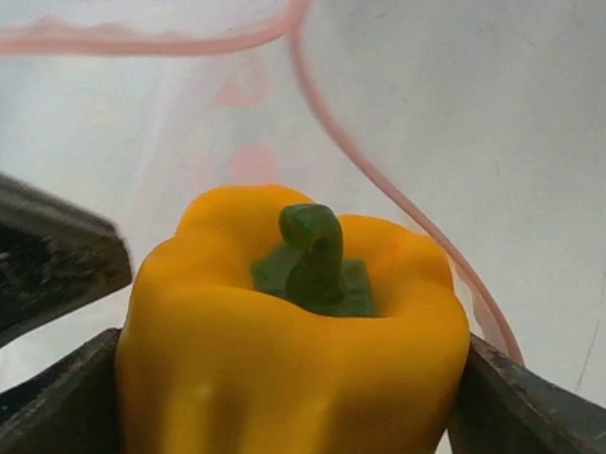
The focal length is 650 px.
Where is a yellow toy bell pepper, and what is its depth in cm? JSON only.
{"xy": [294, 341], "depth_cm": 10.6}
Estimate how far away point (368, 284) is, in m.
0.125
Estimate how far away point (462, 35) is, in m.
0.396
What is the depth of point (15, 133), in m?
0.489
